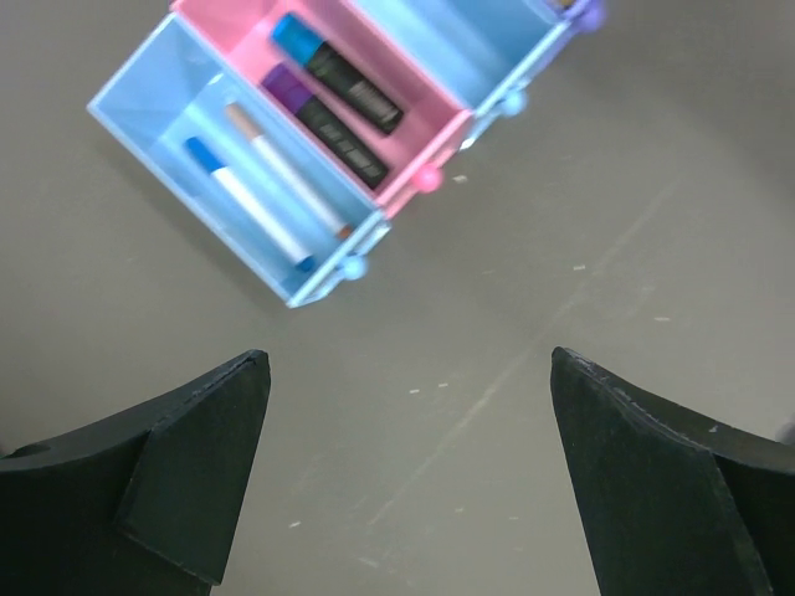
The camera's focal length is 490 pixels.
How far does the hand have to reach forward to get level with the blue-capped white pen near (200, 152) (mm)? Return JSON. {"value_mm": 213}
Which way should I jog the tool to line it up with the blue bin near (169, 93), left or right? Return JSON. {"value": "left"}
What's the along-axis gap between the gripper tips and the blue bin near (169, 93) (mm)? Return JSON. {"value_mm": 224}
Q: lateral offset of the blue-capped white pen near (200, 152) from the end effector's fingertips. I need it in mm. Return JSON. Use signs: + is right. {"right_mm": -145}
